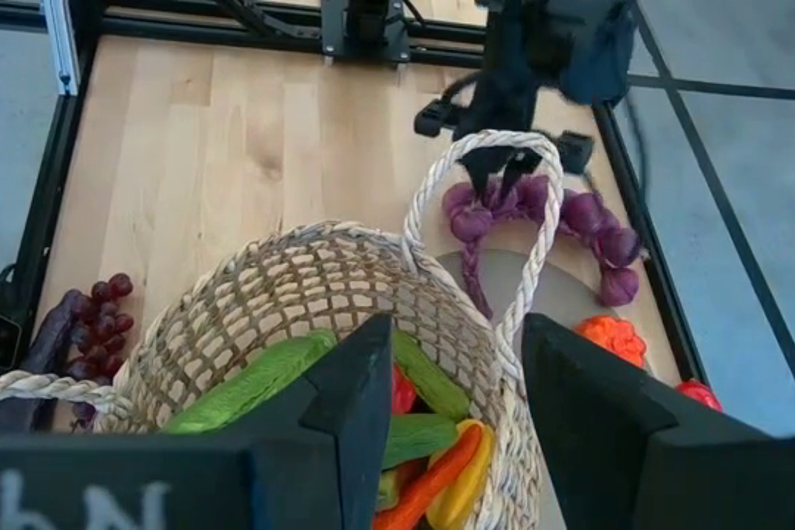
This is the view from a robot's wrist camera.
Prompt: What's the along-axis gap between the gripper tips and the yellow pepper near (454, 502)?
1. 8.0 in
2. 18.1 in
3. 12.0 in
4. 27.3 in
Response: 1.

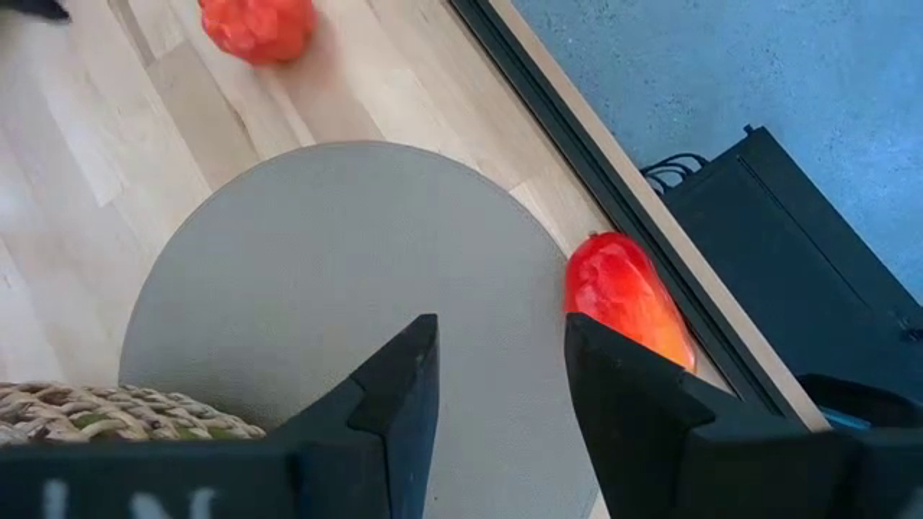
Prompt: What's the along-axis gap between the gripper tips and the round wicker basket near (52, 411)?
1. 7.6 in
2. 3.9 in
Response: 2.

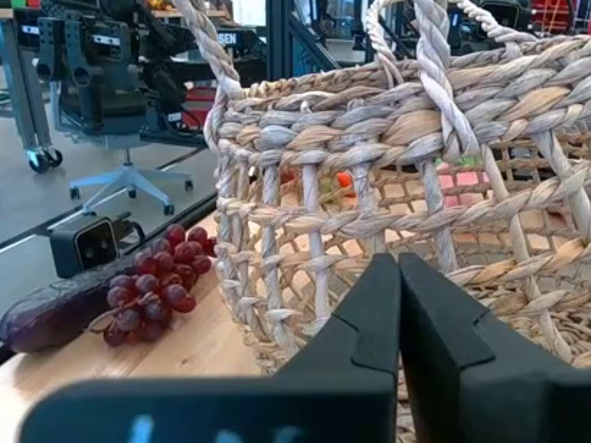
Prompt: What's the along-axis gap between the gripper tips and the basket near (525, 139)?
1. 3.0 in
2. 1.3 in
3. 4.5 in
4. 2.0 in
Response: 1.

